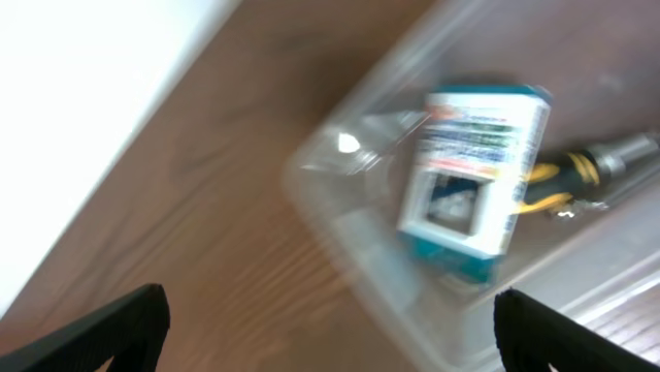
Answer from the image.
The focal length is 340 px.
Camera-to-spot at (498, 164) range? (in cm) Format: JSON
Answer:
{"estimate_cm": 23.8}
Compare the depth of the spot at (314, 169) and the spot at (28, 190). Which is farther? Format: JSON
Answer:
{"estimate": "spot at (28, 190)"}
From where this photo was taken, how far away is the spot at (443, 86)? (in cm) Format: JSON
Answer:
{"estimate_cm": 29.8}
